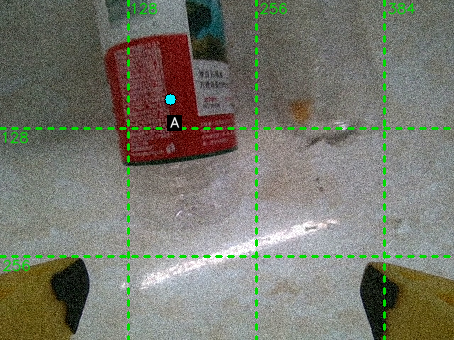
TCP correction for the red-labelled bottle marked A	2.3 cm to the left, then 4.7 cm up.
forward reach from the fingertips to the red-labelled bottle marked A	5.2 cm.
